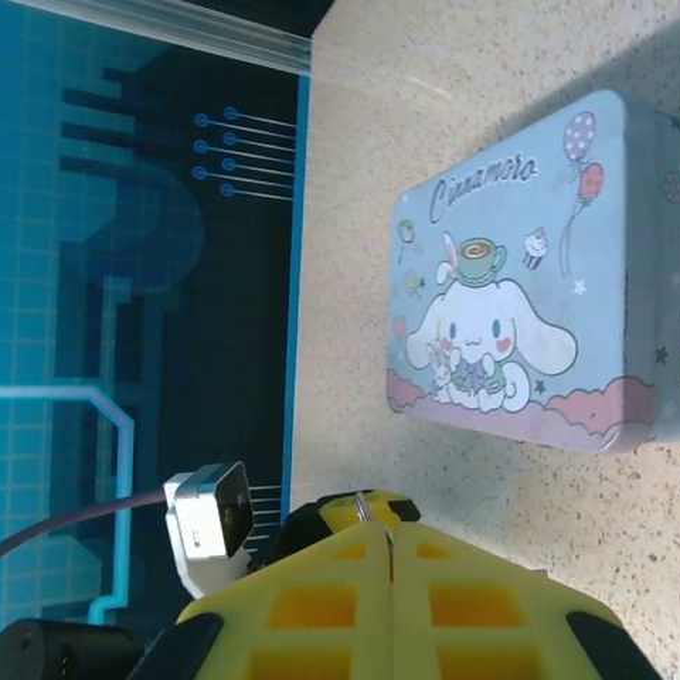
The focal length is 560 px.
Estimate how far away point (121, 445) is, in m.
0.735
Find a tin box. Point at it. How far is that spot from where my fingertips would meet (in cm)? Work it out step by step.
Where the fingertips would meet: at (392, 551), depth: about 9.3 cm
Tin box: at (567, 284), depth: about 20.4 cm
Ahead = object depth - fingertip depth = 20.4 - 9.3 = 11.1 cm
Right of the fingertips: about 6.6 cm
Down from the fingertips: about -5.7 cm
Total distance = sqrt(ahead^2 + right^2 + down^2) = sqrt(11.1^2 + 6.6^2 + (-5.7)^2) = 14.1 cm
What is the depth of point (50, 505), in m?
0.699
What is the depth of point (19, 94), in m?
0.675
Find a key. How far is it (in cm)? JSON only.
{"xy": [361, 506], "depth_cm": 34.9}
